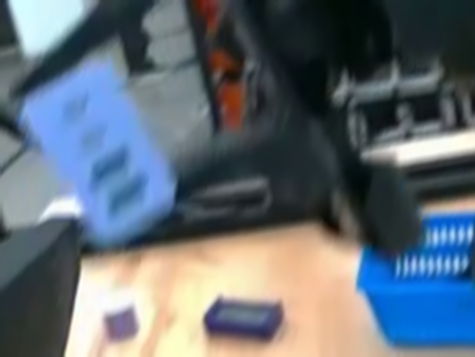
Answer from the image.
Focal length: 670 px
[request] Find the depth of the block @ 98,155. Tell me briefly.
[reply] Along the camera's viewing axis, the block @ 98,155 is 0.192 meters out.
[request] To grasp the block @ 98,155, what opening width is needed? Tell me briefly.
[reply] The estimated width of the block @ 98,155 is 0.028 meters.
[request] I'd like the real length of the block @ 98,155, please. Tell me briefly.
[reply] Lengthwise, the block @ 98,155 comes in at around 0.052 meters.
